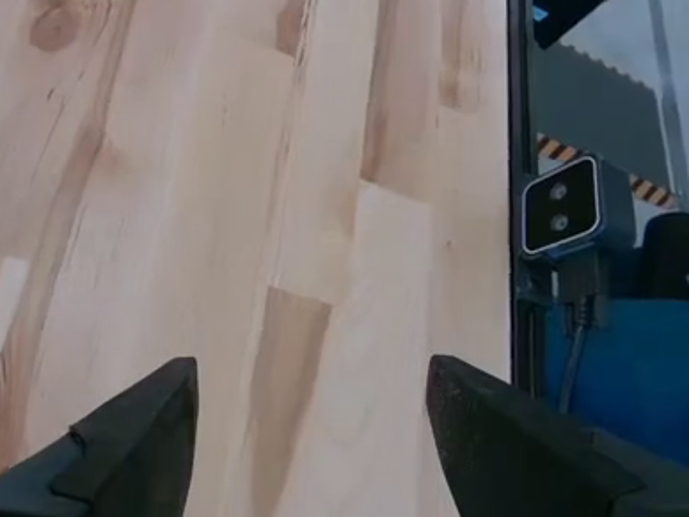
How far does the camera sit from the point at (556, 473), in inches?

Approx. 2.8 in

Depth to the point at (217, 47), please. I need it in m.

Approx. 0.278 m

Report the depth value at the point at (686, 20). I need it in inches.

Approx. 105.6 in

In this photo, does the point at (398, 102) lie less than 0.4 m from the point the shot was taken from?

Yes

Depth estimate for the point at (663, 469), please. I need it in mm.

Approx. 69 mm

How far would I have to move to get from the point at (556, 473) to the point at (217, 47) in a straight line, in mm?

Approx. 259 mm

